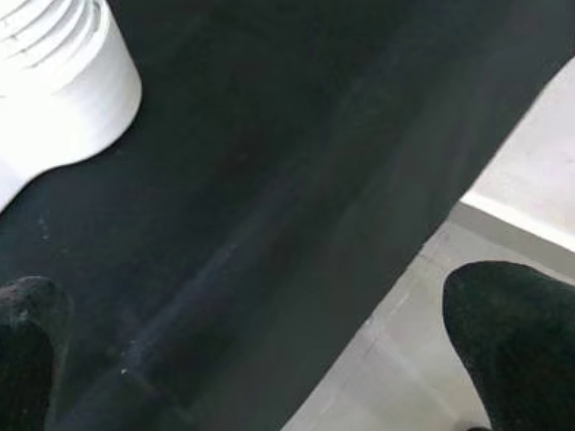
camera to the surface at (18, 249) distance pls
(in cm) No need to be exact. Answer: 23
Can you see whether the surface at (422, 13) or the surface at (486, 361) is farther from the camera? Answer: surface at (422, 13)
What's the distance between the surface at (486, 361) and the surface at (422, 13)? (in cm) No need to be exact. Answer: 20
